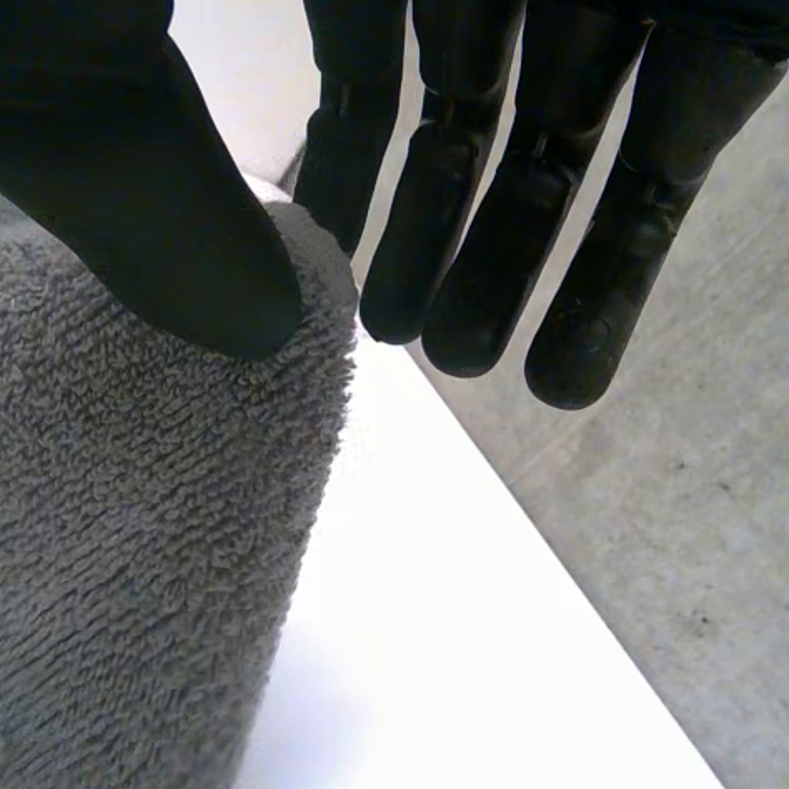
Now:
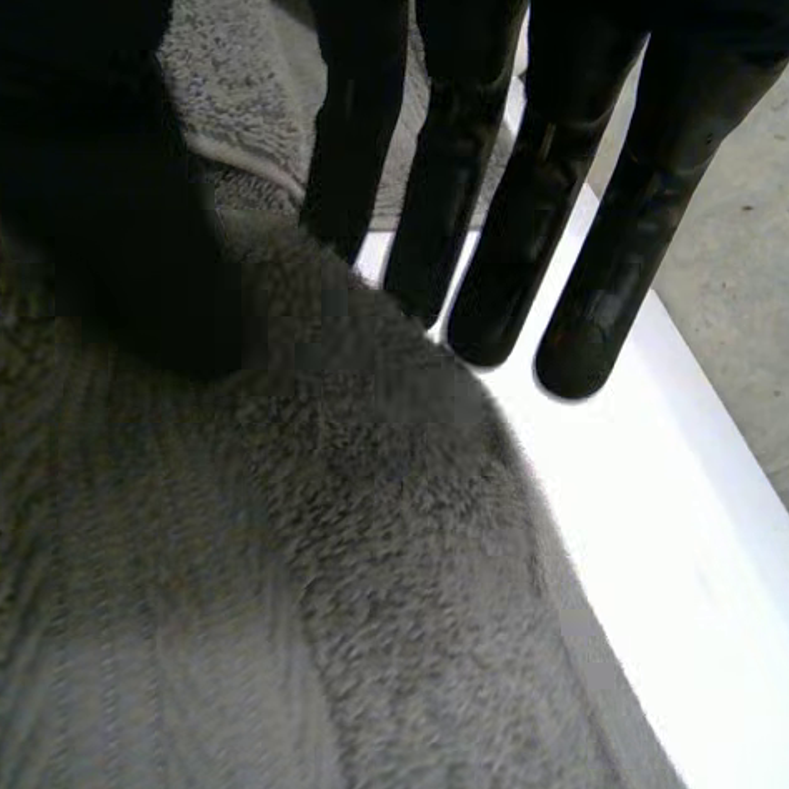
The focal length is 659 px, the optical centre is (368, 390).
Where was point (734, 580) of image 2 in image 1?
[458, 602]
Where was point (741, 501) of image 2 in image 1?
[475, 530]
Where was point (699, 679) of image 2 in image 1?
[419, 688]
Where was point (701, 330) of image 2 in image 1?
[449, 386]
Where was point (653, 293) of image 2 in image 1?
[412, 363]
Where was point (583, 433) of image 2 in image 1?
[336, 553]
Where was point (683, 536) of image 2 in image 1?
[416, 591]
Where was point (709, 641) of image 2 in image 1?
[430, 659]
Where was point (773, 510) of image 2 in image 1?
[507, 519]
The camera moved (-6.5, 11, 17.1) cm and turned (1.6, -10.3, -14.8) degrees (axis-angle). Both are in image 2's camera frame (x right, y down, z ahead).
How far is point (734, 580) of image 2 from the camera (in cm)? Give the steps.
Same point in image 1: (458, 602)
Lens distortion: small
With the camera's turn undone = (458, 602) rotated by (-1.6, 10.3, 14.8) degrees = (520, 662)
Parallax in x = 520 - 734 = -214 px
Pixels from centre = 520 - 368 = 152 px
Depth = (focal length * move right - pixels from centre * move ahead) / parallax = (659 * (-6.5) - 152 * 17.1) / (-214) = (-4283.5 - 2599.2) / (-214) = -6882.7 / (-214) = 32.2 cm
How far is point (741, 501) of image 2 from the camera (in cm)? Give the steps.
Same point in image 1: (475, 530)
Lens distortion: small
With the camera's turn undone = (475, 530) rotated by (-1.6, 10.3, 14.8) degrees = (557, 595)
Parallax in x = 557 - 741 = -184 px
Pixels from centre = 557 - 368 = 189 px
Depth = (focal length * move right - pixels from centre * move ahead) / parallax = (659 * (-6.5) - 189 * 17.1) / (-184) = (-4283.5 - 3231.9) / (-184) = -7515.4 / (-184) = 40.8 cm
